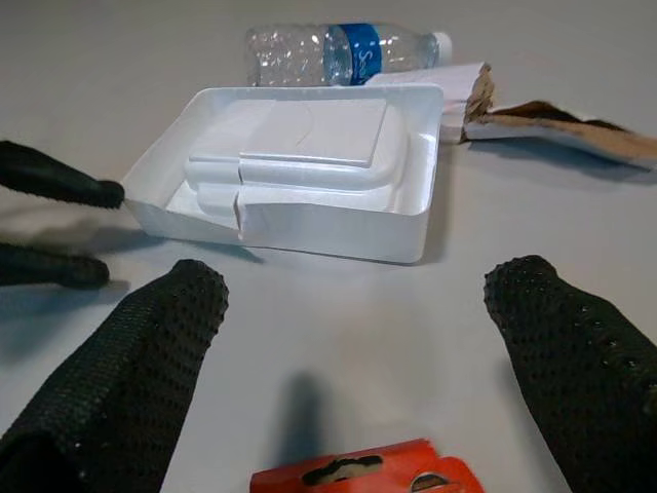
How do the tray located at (308, 165) and point (214, 276) compare, which is closer to the camera?
point (214, 276)

Say how much deeper point (294, 379) sits than the red packet located at (370, 479).
0.035 metres

camera to point (357, 107) distance pls
0.215 metres

What depth would a depth sensor at the camera report for point (151, 331)?
0.067 metres

For point (343, 274) and point (537, 167), whose distance to the camera is larger?
point (537, 167)

Please report the distance between the lens and point (71, 296).
0.189 metres

Distance between the tray located at (308, 165) and the red packet located at (370, 479) please
0.126 metres

